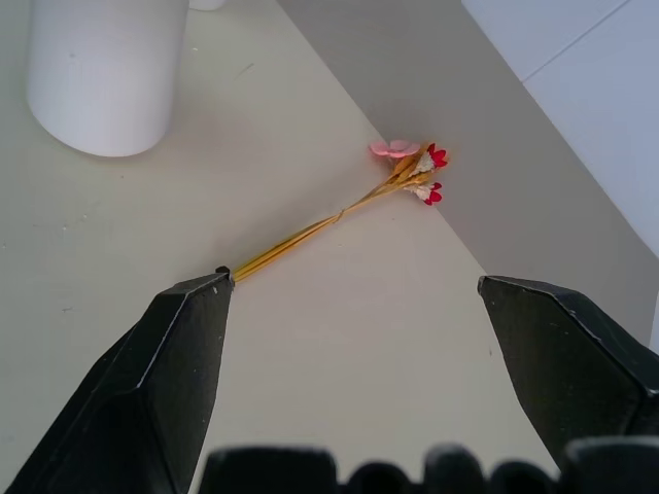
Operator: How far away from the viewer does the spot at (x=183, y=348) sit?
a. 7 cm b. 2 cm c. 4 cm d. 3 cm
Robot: a
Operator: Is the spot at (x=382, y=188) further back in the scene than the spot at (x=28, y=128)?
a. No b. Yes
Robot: b
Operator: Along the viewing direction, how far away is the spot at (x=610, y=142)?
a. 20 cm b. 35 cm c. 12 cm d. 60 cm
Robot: d
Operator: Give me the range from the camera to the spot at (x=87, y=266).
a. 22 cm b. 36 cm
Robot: a
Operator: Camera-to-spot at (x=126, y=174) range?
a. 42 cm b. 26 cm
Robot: b
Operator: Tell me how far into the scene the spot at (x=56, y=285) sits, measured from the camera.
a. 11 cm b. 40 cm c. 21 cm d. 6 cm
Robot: c
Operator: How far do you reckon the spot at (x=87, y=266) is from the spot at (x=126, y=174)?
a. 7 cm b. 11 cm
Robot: a
